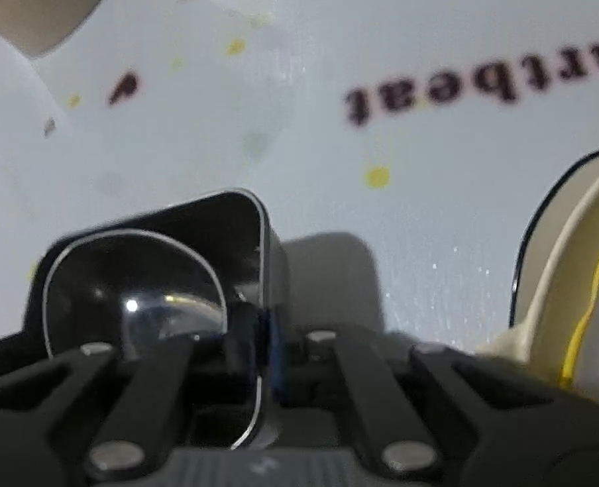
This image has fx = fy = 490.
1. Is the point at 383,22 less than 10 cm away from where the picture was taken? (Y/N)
N.
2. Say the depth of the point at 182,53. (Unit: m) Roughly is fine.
Approximately 0.36 m.
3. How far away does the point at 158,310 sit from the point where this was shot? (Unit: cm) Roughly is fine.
Approximately 21 cm.
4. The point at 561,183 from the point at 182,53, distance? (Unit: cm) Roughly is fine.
Approximately 30 cm.
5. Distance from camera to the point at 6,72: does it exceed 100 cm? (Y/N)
N.
